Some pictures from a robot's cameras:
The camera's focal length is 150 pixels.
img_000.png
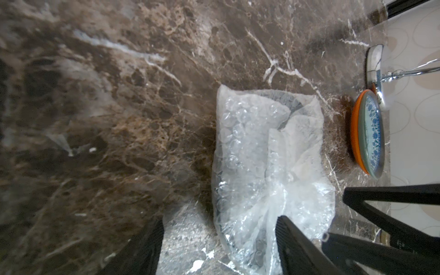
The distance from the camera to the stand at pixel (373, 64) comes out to 33.0cm.
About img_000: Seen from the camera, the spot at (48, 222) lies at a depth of 7.5cm.
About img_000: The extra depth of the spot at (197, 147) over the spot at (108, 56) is 2.9cm.
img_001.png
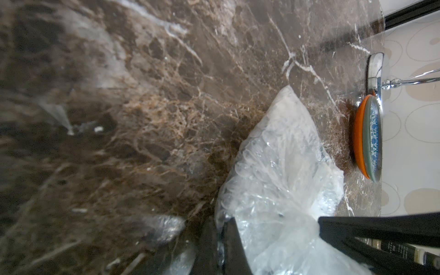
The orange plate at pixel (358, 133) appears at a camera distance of 25.6cm.
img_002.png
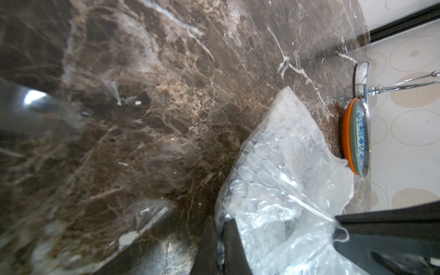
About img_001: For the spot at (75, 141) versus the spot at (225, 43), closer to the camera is the spot at (75, 141).
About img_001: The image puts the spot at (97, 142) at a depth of 6.8cm.
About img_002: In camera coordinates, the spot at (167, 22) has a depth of 9.8cm.
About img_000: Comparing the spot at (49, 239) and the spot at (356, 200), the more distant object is the spot at (356, 200).
